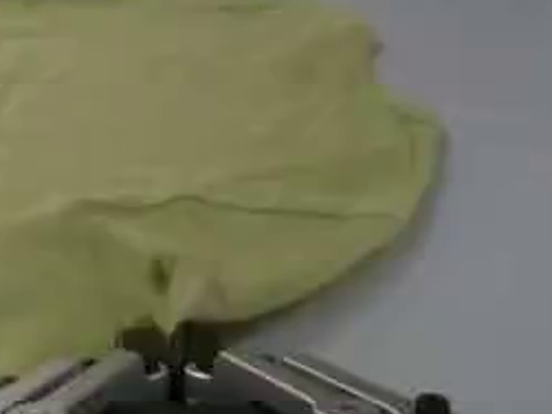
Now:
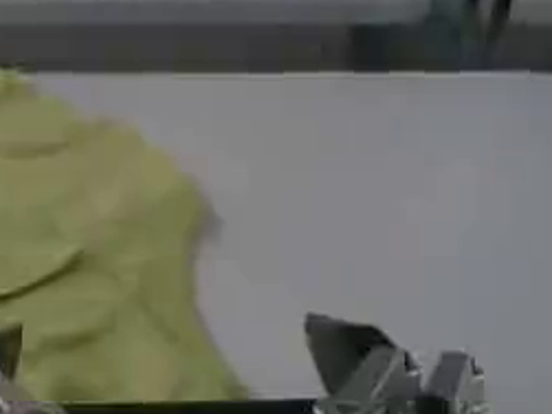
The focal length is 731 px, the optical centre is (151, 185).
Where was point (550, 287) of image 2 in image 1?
out of view
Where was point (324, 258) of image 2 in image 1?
[465, 68]
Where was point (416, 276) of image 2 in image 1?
[532, 79]
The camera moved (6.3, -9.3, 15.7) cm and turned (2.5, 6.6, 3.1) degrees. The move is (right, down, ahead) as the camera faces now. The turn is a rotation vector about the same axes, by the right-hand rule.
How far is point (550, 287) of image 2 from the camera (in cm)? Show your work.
Match in image 1: out of view, so can't triangulate
Depth ≈ 29.6 cm
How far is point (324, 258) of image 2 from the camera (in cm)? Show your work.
Match in image 1: (465, 68)
Lens distortion: small
Corrected for the turn = (465, 68) rotated by (-2.5, -6.6, -3.1) degrees = (362, 91)
Shift in y = 91 - 258 = -167 px
Pixels from centre = 91 - 185 = -94 px
Depth = (focal length × move down - pixels from centre × move ahead) / shift = (731 × (-9.3) - (-94) × 15.7) / (-167) = (-6798.3 - (-1475.8)) / (-167) = -5322.5 / (-167) = 31.9 cm
